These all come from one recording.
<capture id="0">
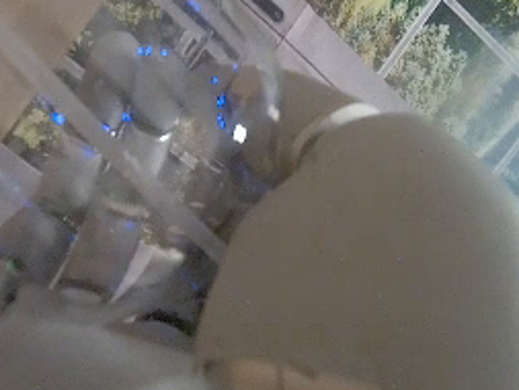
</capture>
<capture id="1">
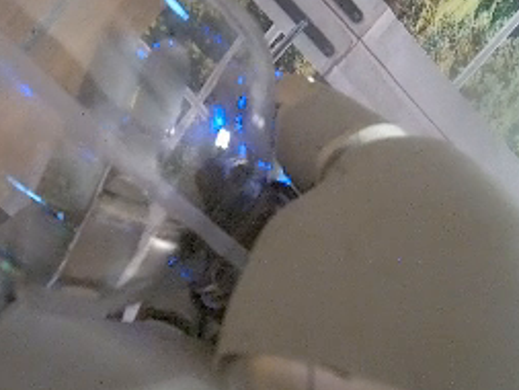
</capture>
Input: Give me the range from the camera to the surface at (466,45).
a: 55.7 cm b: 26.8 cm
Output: a
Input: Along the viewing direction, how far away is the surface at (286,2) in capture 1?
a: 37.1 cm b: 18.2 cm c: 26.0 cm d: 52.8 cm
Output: d
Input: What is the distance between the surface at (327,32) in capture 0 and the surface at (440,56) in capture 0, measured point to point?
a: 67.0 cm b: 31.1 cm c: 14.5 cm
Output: c
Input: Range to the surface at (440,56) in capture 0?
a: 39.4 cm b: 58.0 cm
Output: b
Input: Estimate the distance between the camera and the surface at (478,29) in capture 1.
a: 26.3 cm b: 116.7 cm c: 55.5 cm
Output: c
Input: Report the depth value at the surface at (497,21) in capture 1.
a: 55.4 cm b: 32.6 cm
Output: a
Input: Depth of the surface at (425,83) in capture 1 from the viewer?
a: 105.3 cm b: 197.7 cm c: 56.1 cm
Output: c
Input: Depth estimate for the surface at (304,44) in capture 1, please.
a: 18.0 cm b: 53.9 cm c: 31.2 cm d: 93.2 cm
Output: b
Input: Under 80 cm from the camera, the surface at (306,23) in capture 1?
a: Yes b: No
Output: a
